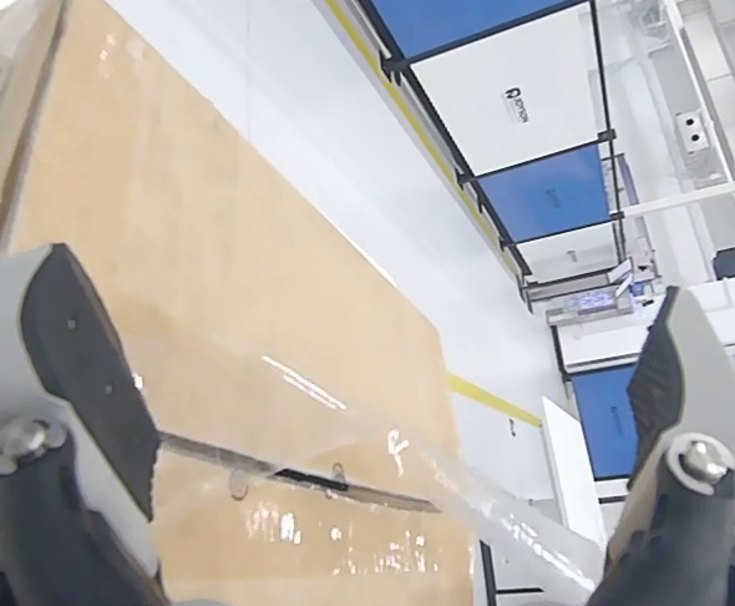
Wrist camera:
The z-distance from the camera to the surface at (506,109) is 3527 mm.
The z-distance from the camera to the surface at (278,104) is 1981 mm.
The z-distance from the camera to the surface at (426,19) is 2836 mm.
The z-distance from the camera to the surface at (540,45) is 3058 mm.
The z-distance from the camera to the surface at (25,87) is 139 mm.
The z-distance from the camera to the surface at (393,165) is 2978 mm.
